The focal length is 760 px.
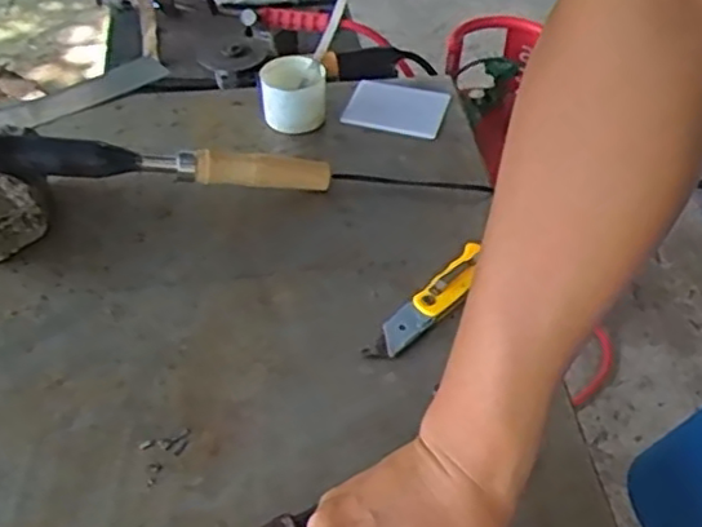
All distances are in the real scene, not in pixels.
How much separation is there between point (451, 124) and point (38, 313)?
0.436 m

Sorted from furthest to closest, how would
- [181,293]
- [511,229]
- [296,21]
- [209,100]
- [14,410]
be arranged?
[296,21] > [209,100] > [181,293] > [14,410] > [511,229]

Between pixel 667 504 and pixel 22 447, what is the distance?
531 mm

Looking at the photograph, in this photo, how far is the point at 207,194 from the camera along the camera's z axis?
0.713 meters

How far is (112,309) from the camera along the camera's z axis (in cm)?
61.1

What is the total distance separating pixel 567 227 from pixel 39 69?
2.170 meters

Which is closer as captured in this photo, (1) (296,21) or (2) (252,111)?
(2) (252,111)

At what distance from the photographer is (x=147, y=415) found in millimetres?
545

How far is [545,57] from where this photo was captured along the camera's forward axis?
0.329 metres

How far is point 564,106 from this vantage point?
1.057 ft

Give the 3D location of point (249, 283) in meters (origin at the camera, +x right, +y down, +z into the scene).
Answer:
(-0.084, 0.017, 0.633)

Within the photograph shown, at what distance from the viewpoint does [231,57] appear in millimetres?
1043

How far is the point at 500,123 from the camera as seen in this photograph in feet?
4.259

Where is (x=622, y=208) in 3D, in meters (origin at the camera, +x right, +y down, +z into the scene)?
(0.119, -0.024, 0.333)

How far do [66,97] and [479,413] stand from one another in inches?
24.83

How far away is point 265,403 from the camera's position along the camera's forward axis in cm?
54.9

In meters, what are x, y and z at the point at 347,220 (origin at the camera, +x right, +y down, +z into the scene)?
(-0.003, -0.039, 0.685)

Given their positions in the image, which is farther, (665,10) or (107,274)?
(107,274)

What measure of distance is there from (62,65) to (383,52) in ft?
4.823

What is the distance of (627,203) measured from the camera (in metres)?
0.333

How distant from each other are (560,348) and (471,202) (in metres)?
0.365

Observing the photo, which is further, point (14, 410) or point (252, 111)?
point (252, 111)

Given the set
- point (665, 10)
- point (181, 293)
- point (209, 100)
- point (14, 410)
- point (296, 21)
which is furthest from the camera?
point (296, 21)
